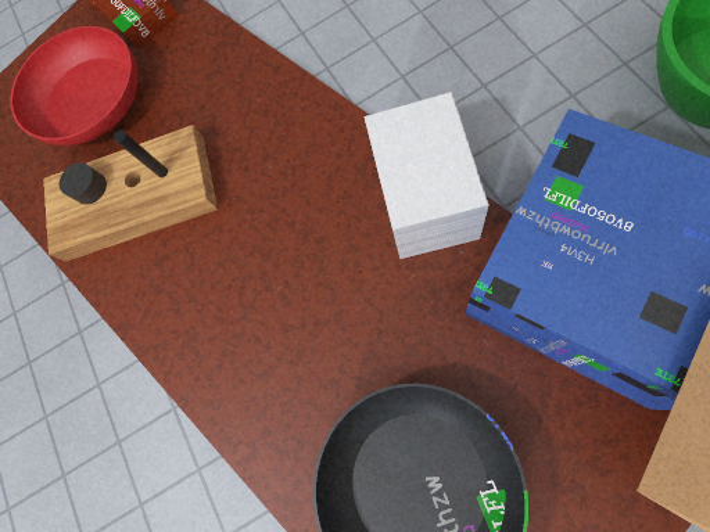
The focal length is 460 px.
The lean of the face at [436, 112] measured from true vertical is 90 deg.
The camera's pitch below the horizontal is 71 deg.
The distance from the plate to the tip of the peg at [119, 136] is 0.043 meters.
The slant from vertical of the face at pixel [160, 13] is 1 deg.
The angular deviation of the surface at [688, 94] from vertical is 15 deg.
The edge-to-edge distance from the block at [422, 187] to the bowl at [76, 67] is 0.172 meters.
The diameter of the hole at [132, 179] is 0.011 meters.
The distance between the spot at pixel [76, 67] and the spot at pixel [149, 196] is 0.141 meters.
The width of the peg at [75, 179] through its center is 0.023 meters.
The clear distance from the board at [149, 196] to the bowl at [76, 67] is 0.016 meters.
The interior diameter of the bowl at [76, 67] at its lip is 0.088 meters.
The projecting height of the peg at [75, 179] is 0.013 meters.
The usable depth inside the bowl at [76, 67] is 0.018 meters.
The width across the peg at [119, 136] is 0.007 meters.
